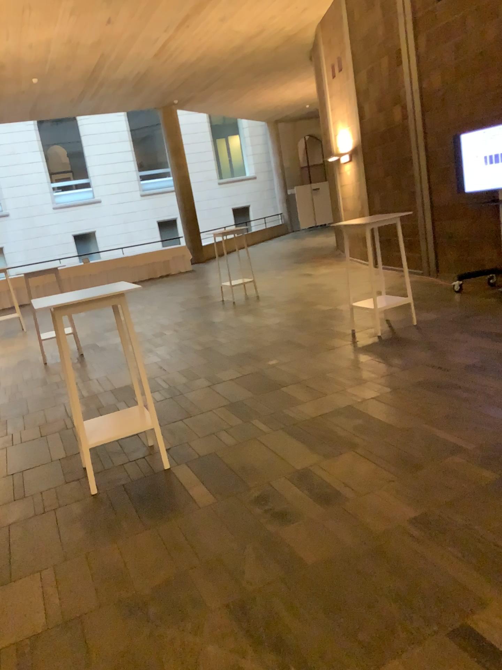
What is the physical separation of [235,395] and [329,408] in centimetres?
92

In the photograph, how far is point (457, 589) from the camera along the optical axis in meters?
2.08

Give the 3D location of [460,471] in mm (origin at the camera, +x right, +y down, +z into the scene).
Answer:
(1087, 740, 2865)

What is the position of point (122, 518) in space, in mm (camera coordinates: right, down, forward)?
(-686, 1029, 2996)

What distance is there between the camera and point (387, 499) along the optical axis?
8.96ft

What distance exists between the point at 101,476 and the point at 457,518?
2162 mm

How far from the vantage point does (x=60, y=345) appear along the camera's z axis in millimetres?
3254

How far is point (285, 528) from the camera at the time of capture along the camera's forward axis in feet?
8.66

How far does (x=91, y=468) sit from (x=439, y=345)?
311 cm

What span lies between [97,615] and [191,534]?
23.4 inches

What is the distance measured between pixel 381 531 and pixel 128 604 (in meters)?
1.14

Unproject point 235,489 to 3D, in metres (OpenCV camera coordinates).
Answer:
(-0.08, 0.90, 3.10)

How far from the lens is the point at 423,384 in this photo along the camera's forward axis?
13.6ft

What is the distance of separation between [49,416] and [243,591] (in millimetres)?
3032

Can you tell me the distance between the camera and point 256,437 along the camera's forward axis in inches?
148

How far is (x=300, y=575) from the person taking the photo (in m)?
2.30

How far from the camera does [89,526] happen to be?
2.97m

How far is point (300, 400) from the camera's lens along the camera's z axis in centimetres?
426
